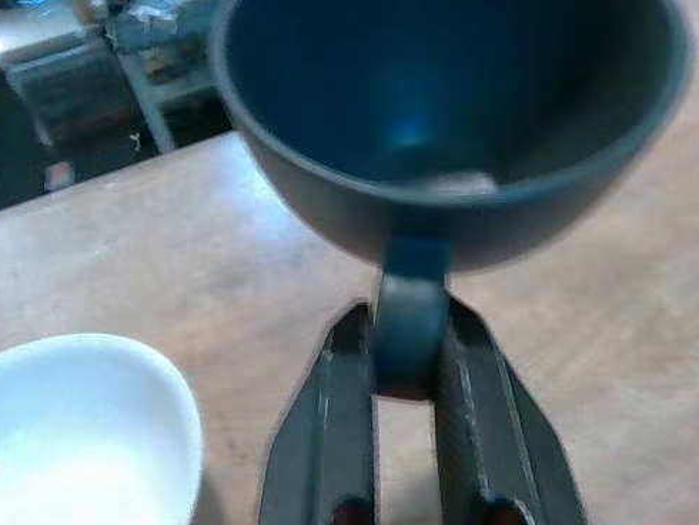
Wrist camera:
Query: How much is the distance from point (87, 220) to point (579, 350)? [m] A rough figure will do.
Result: 0.33 metres
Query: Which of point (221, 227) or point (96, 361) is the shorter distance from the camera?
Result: Point (96, 361)
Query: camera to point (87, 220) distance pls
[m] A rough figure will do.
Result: 0.41 metres
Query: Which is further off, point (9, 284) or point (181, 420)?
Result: Point (9, 284)
